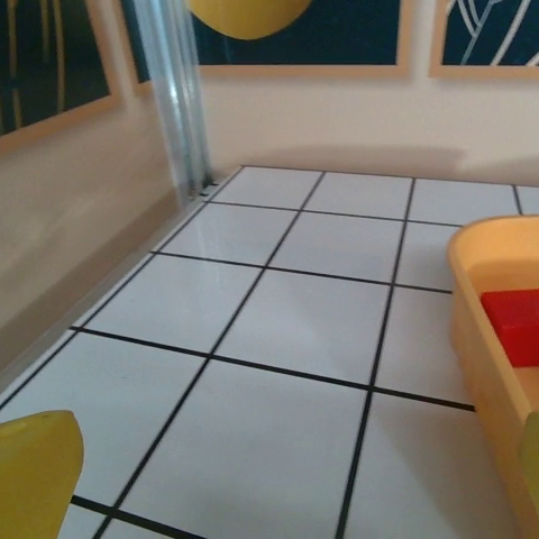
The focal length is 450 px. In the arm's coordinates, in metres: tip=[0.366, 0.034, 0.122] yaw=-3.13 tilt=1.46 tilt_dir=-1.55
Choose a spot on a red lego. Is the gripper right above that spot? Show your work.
Red lego: at (532, 325)
Where the gripper would land: below the picture
Error right in the picture ≈ 0.122 m
Error up in the picture ≈ 0.124 m
Picture right, in the arm's axes = (cos(yaw), sin(yaw)) = (cos(-3.13), sin(-3.13)) = (-1.000, -0.012)
Picture up, in the arm's axes = (-sin(yaw), cos(yaw)) = (0.012, -1.000)
Move = error right * picture right + error up * picture up = 0.122 * (-1.000, -0.012) + 0.124 * (0.012, -1.000) = (-0.121, -0.125) m
New position = tip + move = (0.366, 0.034) + (-0.121, -0.125) = (0.245, -0.091) m
Length of the move = sqrt((-0.121)^2 + (-0.125)^2) = 0.174 m
Lined up (within 0.02 m)? 0.174 >= 0.02, so no
